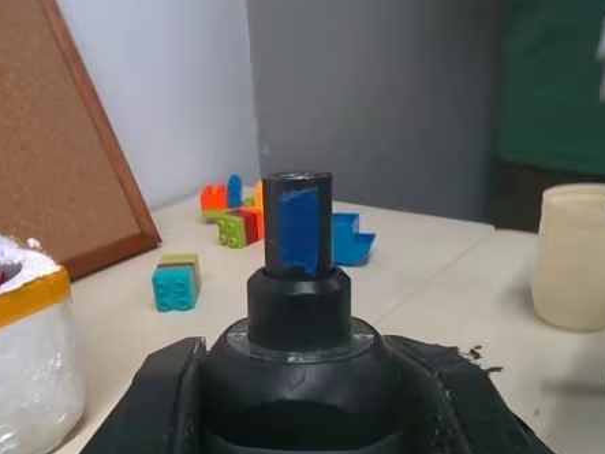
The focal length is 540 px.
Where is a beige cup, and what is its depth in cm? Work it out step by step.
Position in the image: (587, 249)
Endpoints: (578, 329), (596, 185)
Size in the image = √((596 − 578)² + (329 − 185)²) = 145 px
Actual size ≈ 9.8 cm
Depth = focal length × actual size / size in the image = 540 × 9.8 / 145 = 36.5 cm
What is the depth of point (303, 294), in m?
0.078
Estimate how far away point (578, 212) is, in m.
0.332
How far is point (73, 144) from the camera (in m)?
0.547
